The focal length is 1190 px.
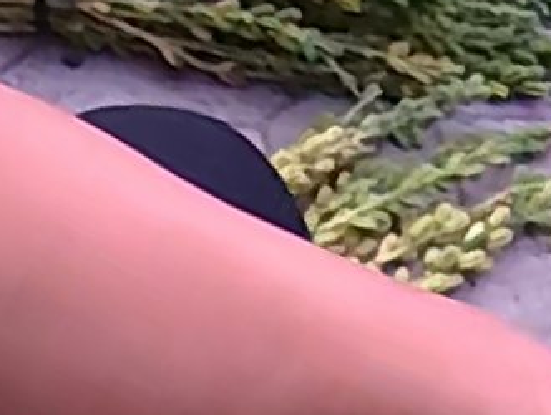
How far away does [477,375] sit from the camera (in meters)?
0.237

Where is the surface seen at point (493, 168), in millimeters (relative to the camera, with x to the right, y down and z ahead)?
(193, -36, 1073)

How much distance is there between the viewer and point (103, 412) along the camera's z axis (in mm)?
283

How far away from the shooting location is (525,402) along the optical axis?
0.234m

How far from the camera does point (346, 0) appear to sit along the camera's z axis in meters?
1.123

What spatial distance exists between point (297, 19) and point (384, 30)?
0.089m

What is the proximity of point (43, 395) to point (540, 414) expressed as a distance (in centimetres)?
12.0

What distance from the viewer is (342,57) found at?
1.111 meters

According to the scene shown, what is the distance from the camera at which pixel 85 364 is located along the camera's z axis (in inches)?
11.06

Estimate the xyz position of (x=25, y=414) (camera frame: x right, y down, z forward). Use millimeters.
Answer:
(-62, 51, 295)

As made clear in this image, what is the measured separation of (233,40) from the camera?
1.132 m

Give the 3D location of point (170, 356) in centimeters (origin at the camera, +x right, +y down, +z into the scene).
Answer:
(-2.4, 3.3, 26.9)

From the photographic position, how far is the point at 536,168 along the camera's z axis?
1.075 meters

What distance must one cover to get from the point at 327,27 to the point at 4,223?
90.8cm

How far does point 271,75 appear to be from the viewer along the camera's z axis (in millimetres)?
1145
